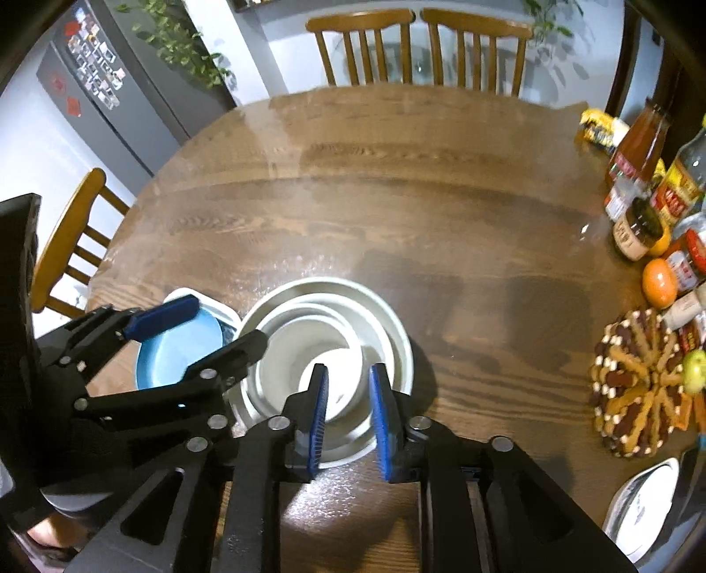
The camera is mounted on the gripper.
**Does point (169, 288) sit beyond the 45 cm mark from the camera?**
no

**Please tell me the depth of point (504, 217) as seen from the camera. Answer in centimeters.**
26.5

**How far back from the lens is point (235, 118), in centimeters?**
50.7

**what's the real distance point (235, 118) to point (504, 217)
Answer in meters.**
0.620

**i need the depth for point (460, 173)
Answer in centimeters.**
30.0

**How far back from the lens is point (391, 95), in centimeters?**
41.1

